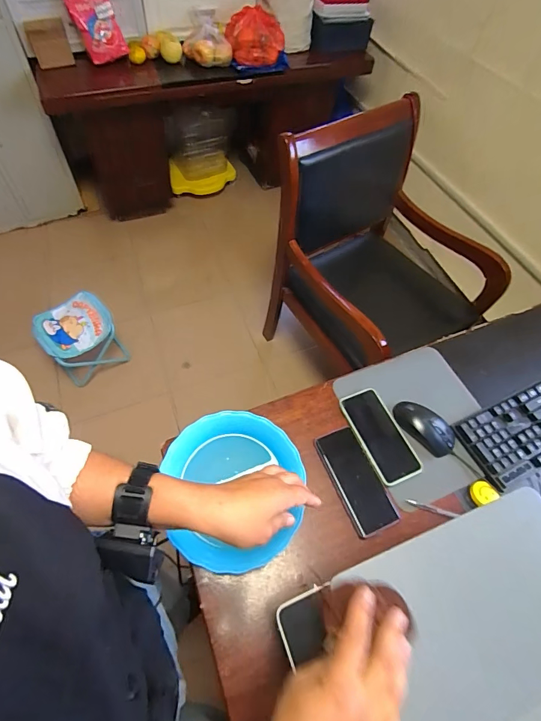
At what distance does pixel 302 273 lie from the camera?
117.8 centimetres

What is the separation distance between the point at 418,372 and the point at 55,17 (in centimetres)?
172.3

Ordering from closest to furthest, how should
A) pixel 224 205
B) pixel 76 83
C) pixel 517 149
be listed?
pixel 76 83 → pixel 517 149 → pixel 224 205

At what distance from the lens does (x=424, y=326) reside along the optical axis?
55.81 inches

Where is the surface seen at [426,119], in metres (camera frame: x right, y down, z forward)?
(0.696, -1.087, 1.595)

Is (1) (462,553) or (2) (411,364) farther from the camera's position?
(2) (411,364)

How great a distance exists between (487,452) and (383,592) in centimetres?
40.2

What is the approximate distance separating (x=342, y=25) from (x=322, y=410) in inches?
65.57

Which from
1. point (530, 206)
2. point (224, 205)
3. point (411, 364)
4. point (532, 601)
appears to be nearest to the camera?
point (532, 601)

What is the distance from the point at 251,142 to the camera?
6.198 feet

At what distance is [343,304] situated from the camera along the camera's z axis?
1.04 meters

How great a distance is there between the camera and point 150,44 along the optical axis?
4.140ft

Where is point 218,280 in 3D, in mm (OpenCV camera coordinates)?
(-282, -445, 1964)

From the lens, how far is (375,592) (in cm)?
41.6

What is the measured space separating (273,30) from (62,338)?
142.8 cm

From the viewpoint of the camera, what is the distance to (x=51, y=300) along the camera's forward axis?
6.152 feet

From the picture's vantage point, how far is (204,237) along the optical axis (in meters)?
2.02

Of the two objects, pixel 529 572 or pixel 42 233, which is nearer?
pixel 529 572

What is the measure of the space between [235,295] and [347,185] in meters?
0.98

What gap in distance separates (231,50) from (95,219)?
1.11 metres

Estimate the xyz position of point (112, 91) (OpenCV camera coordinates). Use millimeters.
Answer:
(-586, -1000, 1239)

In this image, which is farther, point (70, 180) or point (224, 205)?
point (224, 205)

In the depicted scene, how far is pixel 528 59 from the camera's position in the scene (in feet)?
4.16
